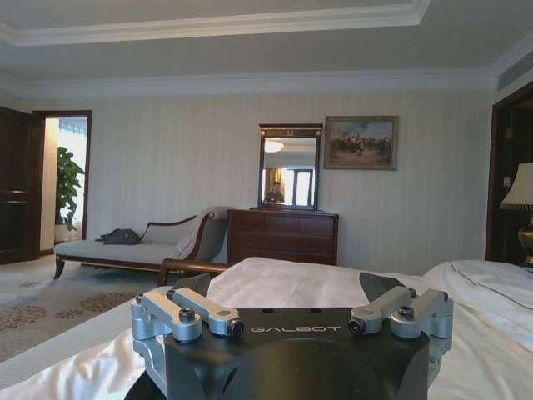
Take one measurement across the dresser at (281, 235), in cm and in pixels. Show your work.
Physical size: about 109.6 cm
Edge pixels: (228, 235), (336, 237)
Size in the image = sqrt((336 - 228)^2 + (237 - 235)^2) = 108 px
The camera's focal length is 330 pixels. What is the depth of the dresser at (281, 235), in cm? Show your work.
Depth = focal length * physical size / size in the image = 330 * 109.6 / 108 = 334.9 cm
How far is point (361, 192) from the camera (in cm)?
358.0
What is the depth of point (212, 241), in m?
3.444
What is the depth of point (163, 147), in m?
4.003
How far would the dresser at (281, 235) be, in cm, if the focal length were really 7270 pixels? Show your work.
Depth = focal length * physical size / size in the image = 7270 * 109.6 / 108 = 7377.7 cm
